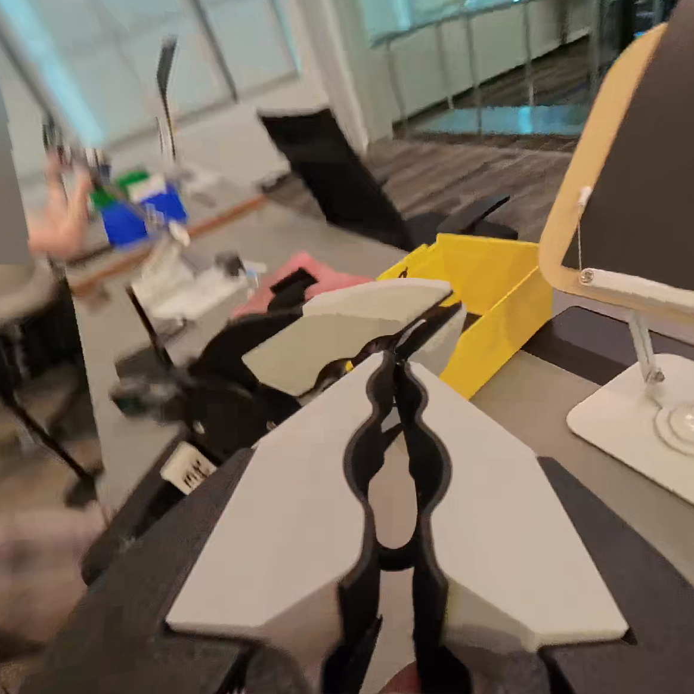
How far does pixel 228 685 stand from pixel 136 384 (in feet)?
3.136

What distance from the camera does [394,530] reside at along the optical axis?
46.6 cm

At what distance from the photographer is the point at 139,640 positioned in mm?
61

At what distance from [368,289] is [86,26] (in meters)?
5.408

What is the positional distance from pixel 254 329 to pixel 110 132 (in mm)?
5301

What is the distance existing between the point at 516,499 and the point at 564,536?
0.010 meters

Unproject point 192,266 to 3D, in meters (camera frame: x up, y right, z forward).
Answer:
(0.235, -0.471, 1.618)

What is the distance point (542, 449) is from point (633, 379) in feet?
0.471

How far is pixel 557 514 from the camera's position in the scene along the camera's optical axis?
75 millimetres

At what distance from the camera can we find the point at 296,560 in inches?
2.77

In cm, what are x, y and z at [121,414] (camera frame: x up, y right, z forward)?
(-14.3, -43.6, 99.0)

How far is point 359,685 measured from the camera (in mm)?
350

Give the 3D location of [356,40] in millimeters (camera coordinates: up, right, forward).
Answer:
(2905, 145, 5108)

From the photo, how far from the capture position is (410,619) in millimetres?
383

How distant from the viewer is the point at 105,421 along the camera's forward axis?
38.77 inches

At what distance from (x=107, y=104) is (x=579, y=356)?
515.0 centimetres

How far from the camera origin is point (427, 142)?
4.820 meters

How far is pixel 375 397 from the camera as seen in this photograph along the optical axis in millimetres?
114
